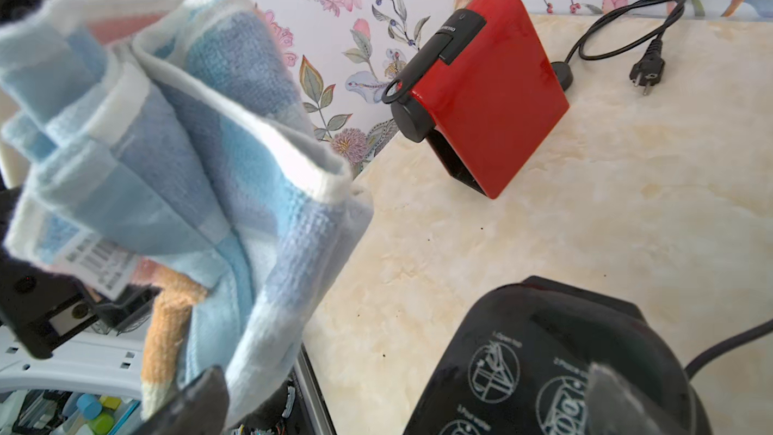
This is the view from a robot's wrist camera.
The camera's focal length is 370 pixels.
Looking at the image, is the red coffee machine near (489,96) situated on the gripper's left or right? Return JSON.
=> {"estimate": "right"}
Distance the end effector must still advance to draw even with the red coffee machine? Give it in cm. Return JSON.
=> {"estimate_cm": 40.4}
